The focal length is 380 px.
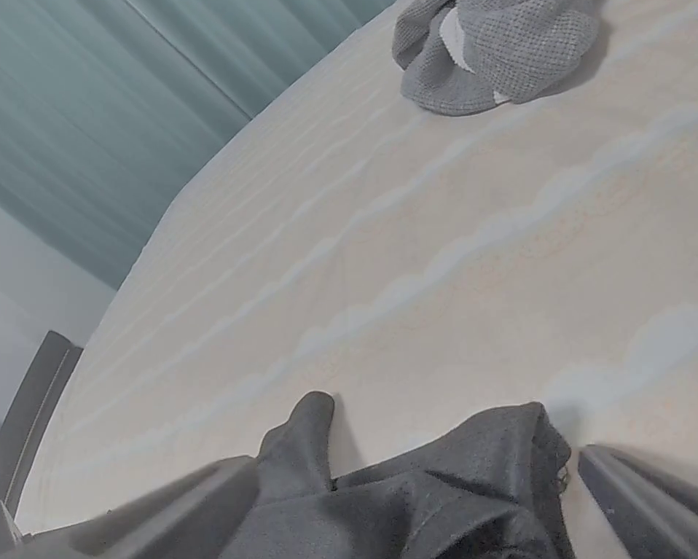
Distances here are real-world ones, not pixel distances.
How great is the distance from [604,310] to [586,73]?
0.485ft

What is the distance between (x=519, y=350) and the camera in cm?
11.2

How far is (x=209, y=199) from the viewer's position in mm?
731

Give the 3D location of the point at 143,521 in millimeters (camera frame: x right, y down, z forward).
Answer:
(-42, 47, 63)

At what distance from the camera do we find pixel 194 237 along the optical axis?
60.8 cm

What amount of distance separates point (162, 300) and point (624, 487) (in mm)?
548

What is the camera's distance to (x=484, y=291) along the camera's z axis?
136 mm

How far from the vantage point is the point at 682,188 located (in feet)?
0.312

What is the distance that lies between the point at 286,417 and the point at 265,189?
0.334m

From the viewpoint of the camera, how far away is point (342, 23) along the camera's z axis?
1.216 metres

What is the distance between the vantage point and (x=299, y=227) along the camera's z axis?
0.988 feet

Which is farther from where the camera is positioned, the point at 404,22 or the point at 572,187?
the point at 404,22

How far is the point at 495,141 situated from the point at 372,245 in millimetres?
88

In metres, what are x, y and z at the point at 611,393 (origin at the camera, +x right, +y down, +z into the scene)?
(0.069, 0.032, 0.084)

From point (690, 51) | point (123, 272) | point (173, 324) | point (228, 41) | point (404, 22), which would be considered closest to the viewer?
point (690, 51)

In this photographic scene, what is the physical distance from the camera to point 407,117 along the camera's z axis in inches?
11.14

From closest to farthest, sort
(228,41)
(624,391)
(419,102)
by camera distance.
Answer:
(624,391)
(419,102)
(228,41)

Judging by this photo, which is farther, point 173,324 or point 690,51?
point 173,324

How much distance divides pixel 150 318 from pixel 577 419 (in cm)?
53.6

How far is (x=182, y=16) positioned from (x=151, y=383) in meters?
1.448

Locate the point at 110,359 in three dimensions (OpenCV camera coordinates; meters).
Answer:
(-0.395, 0.130, 0.574)

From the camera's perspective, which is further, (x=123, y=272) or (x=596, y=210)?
(x=123, y=272)

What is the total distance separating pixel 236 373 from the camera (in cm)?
23.9
